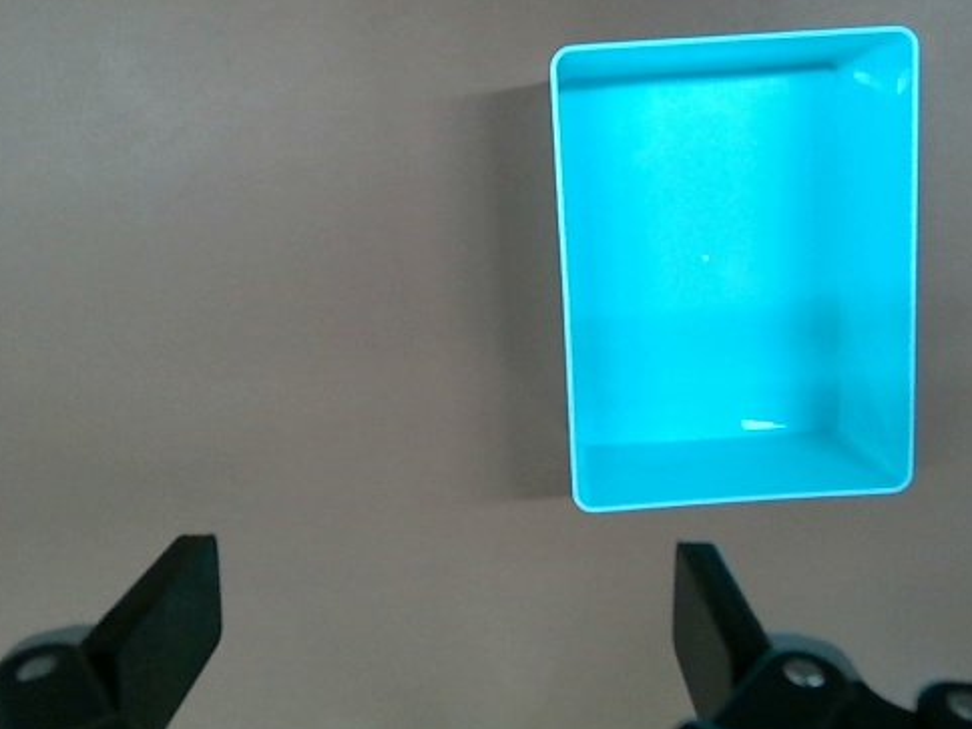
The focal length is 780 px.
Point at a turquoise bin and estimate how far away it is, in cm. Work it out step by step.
Location: (738, 169)
Edge pixels: (563, 278), (914, 259)
Apparent size = √((914 - 563)² + (278 - 259)²) = 352 px
Real size ≈ 25.1 cm
Distance from the camera = focal length × real size / apparent size = 780 × 25.1 / 352 = 55.6 cm
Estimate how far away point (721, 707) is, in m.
0.107
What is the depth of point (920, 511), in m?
0.650
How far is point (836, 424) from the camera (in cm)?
63.2
